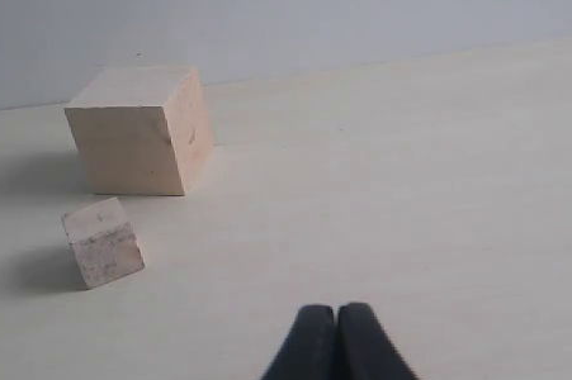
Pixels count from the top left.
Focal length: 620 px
**Question:** What is the longest measurement of the small wood cube near <103, 242>?
**Answer:** About 5.2 cm.

**Question:** Grasp planning: width of the large wood cube near <140, 132>?
**Answer:** It measures about 11.0 cm.

**Question:** Which of the large wood cube near <140, 132> or the small wood cube near <103, 242> is the shorter distance from the camera?
**Answer:** Closer: the small wood cube

**Question:** Estimate the distance that separates the small wood cube near <103, 242> and the large wood cube near <140, 132>.
**Answer:** 9.9 cm or so.

